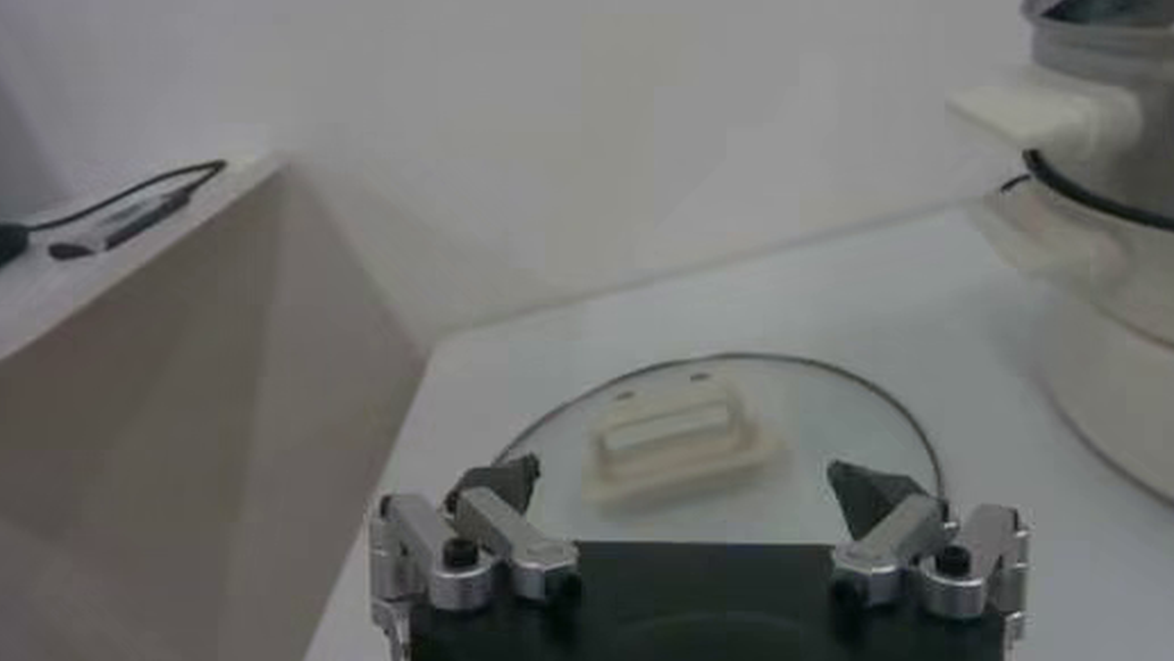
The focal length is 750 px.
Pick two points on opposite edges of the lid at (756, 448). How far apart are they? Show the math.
True size: about 26.9 cm
Edges: (507, 448), (929, 448)
Size in pixels = 929 - 507 = 422 px
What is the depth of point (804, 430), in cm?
45.1
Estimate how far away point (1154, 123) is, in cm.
26.8
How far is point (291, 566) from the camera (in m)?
0.822
